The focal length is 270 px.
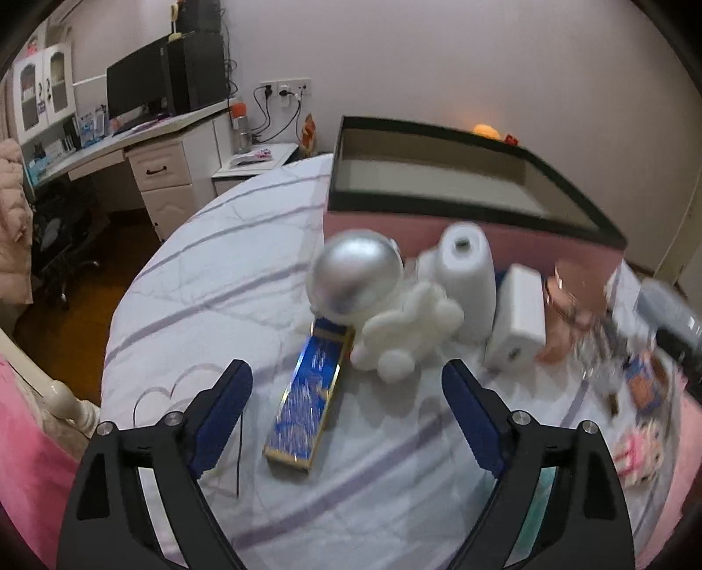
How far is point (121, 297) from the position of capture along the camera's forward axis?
1.058 metres

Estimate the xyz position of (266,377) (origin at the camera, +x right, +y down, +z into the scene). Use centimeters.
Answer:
(-3.8, 4.3, 12.3)

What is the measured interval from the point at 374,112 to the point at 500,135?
0.662 meters

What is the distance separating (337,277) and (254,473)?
0.299ft

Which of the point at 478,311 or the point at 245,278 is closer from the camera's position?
the point at 478,311

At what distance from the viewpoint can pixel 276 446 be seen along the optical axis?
91 millimetres

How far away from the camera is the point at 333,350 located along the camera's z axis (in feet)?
0.403

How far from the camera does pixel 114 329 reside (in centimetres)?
13.4

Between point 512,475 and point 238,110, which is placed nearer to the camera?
point 512,475

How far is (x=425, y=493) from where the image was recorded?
0.086 meters

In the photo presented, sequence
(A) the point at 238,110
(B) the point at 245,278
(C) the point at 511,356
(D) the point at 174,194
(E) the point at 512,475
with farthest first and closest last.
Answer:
(A) the point at 238,110
(D) the point at 174,194
(B) the point at 245,278
(C) the point at 511,356
(E) the point at 512,475

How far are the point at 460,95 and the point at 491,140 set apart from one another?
40.05 inches

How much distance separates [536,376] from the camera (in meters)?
0.125

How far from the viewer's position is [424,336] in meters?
0.109

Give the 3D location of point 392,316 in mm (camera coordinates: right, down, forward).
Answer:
(19, 11, 106)

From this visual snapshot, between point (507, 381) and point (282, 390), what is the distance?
0.395ft

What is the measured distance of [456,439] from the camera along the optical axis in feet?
0.339
